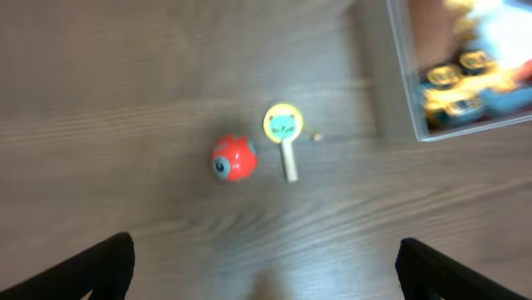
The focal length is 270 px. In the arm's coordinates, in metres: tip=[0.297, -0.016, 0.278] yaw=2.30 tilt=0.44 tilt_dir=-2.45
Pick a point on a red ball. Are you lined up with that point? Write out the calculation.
Red ball: at (235, 159)
Spot straight below the gripper: (262, 171)
Gap right in the image ≈ -0.032 m
Gap up in the image ≈ 0.019 m
Image right, in the arm's axes = (cos(yaw), sin(yaw)) = (cos(2.30), sin(2.30)) = (-0.666, 0.746)
Image up, in the arm's axes = (-sin(yaw), cos(yaw)) = (-0.746, -0.666)
Move = gap right * image right + gap up * image up = -0.032 * (-0.666, 0.746) + 0.019 * (-0.746, -0.666) = (0.007, -0.037) m
Goal = tip + move = (0.297, -0.016) + (0.007, -0.037) = (0.304, -0.053) m
Length of the move = sqrt(0.007^2 + (-0.037)^2) = 0.038 m
Lined up (within 0.02 m)? 0.038 >= 0.02, so no
